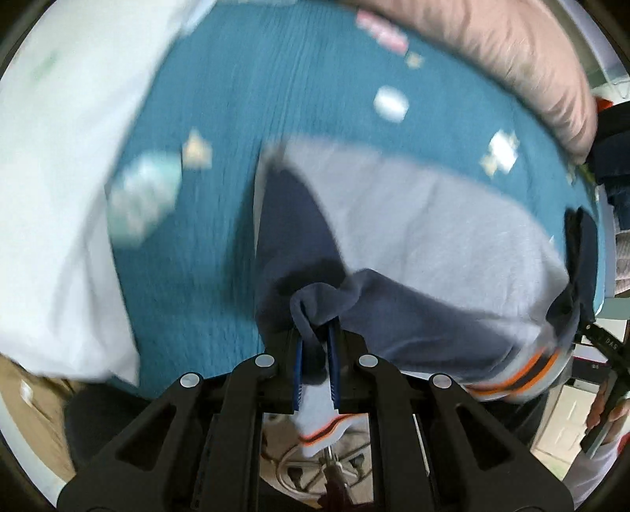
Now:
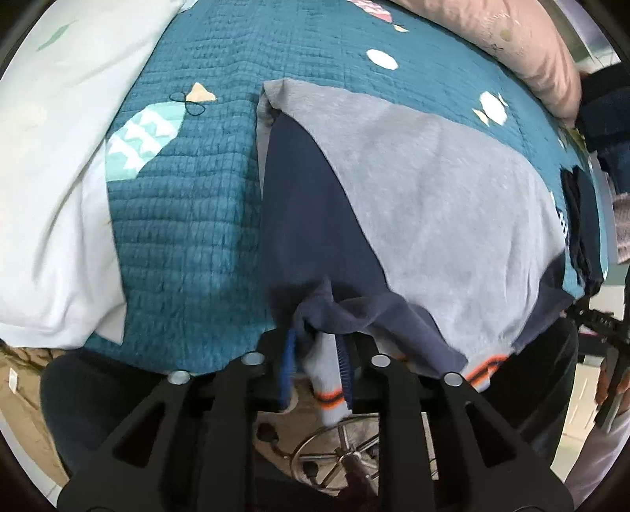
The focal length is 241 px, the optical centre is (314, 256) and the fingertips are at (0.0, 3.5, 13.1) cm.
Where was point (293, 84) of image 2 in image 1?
[291, 141]
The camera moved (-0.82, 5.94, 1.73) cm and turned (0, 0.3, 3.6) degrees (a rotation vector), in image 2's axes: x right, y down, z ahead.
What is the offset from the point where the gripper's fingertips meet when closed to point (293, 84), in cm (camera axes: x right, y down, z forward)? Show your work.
Same point in image 1: (291, 141)
Lens distortion: too large to triangulate
Depth ~ 16.1 cm
Right of the camera ~ -1.7 cm
Down from the camera ~ -14.1 cm
From the fingertips = (right, down, depth) - fingertips = (-1.7, -14.1, 16.1) - (0.0, 3.5, 13.1) = (-1.7, -17.6, 3.0) cm
Between the fingers? no
